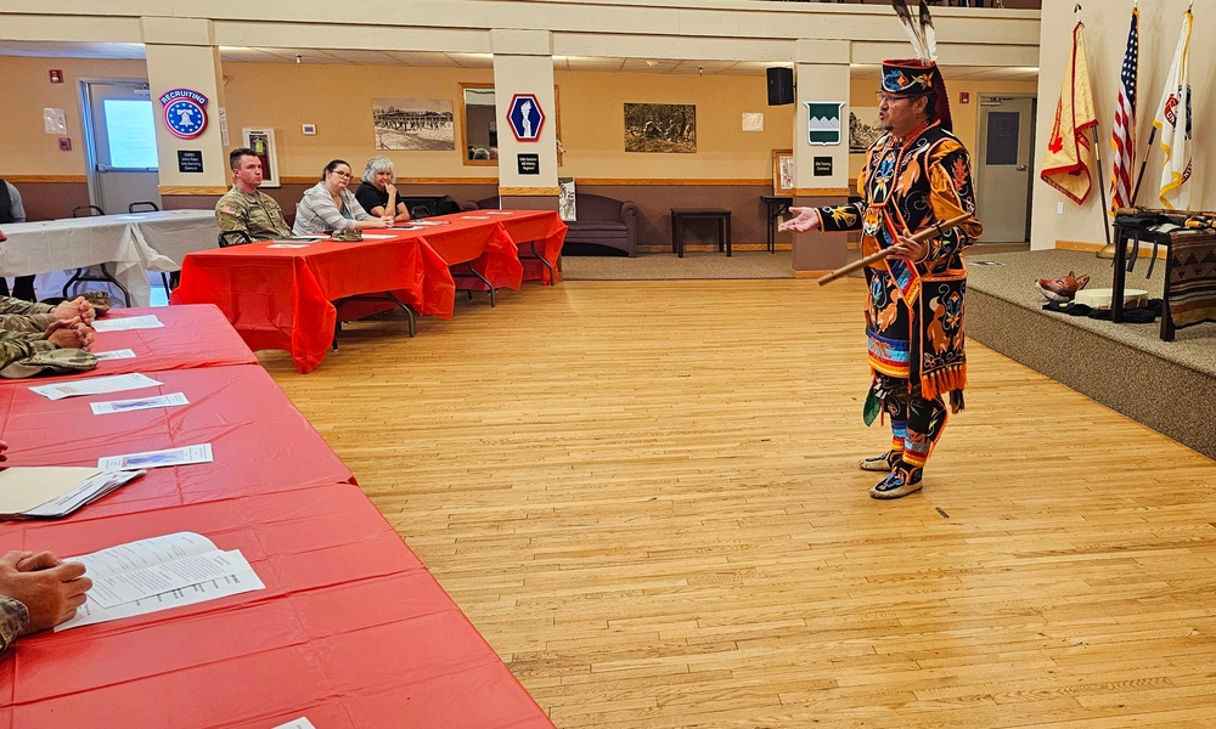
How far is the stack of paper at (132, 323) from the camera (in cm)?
390.8
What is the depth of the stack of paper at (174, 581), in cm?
153.5
